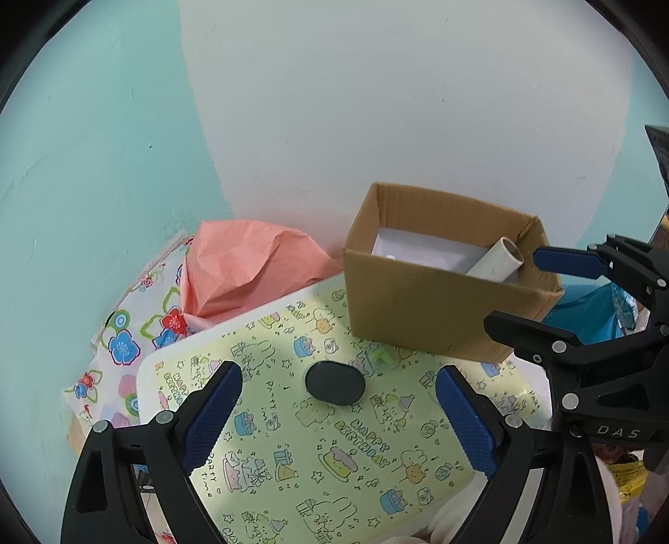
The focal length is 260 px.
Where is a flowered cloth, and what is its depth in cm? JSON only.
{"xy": [138, 330], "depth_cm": 38.6}
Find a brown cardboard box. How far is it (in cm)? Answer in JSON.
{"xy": [422, 306], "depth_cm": 25.3}
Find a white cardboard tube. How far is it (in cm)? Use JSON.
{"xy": [498, 261], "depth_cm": 26.8}
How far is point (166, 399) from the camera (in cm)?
28.5
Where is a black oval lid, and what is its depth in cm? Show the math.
Position in the image: (335, 382)
Endpoints: (304, 376), (365, 390)
Size in pixels = √((365 − 304)² + (390 − 376)²) = 63 px
Actual size ≈ 7.5 cm
Depth = focal length × actual size ÷ size in pixels = 260 × 7.5 ÷ 63 = 31.0 cm
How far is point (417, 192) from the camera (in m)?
0.290
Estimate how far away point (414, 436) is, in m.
0.258
